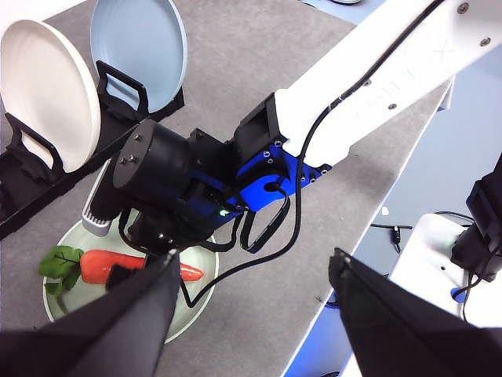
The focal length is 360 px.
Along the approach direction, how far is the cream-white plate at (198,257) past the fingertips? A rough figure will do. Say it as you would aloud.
twenty-eight centimetres
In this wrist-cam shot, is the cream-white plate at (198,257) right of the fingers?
nope
